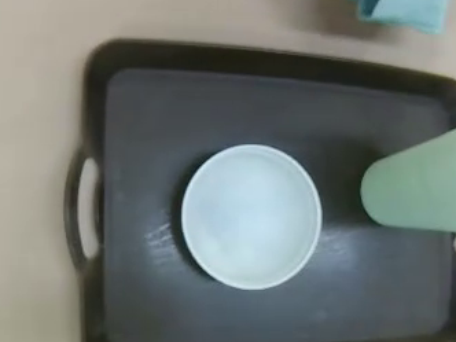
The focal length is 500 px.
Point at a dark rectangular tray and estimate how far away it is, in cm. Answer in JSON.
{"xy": [379, 294], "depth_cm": 51.2}
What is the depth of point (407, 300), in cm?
52.1
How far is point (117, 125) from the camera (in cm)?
42.9
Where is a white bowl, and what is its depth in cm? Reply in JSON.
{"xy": [252, 203], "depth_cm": 44.7}
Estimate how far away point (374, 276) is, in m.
0.51
